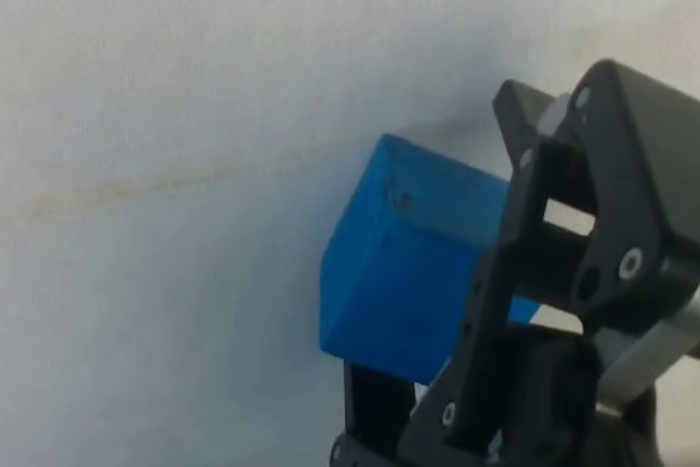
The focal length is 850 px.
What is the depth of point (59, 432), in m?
0.328
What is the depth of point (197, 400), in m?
0.318
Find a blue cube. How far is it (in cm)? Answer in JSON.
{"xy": [421, 216], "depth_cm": 21.7}
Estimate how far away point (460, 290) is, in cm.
22.3
